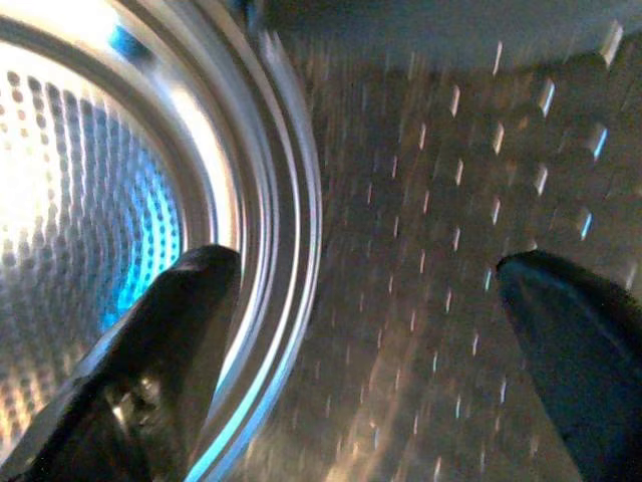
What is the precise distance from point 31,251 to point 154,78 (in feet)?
0.59

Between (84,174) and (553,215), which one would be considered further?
(84,174)

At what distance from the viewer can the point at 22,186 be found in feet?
1.07

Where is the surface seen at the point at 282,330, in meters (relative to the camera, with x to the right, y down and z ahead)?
(-0.043, 0.104, 0.446)

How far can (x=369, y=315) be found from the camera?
0.40m

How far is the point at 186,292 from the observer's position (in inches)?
2.87

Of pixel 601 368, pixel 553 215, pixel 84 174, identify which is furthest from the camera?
pixel 84 174

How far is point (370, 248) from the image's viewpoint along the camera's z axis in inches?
16.00

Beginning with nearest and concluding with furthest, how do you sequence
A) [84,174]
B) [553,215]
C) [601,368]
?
[601,368] < [553,215] < [84,174]

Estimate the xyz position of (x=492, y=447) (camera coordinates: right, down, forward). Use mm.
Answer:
(123, 152, 292)

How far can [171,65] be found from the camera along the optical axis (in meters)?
0.35

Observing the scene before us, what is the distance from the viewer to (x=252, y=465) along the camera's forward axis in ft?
1.49

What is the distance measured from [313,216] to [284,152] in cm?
7.3

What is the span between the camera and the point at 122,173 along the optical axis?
0.37 metres

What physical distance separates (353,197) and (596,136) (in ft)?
0.77

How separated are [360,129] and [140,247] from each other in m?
0.24

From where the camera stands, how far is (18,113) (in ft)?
1.02

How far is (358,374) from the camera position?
1.335 ft

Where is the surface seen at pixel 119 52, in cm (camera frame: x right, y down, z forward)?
(-16.2, -14.6, 32.5)

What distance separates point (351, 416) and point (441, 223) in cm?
22.1

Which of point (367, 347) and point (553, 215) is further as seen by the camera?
point (367, 347)

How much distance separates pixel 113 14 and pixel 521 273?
0.34 metres

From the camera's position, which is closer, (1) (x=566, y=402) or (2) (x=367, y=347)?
(1) (x=566, y=402)
